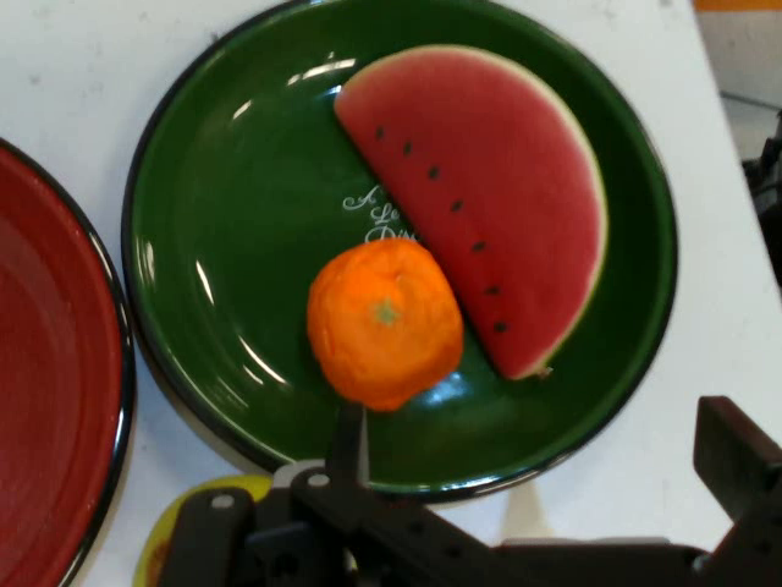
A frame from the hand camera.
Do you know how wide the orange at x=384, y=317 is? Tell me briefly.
The orange at x=384, y=317: about 2.2 in.
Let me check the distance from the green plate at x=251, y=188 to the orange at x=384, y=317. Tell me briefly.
Around 3.9 in.
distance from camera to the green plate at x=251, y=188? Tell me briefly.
Somewhere near 12.7 in.
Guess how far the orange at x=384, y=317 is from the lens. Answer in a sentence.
Its depth is about 10.5 in.
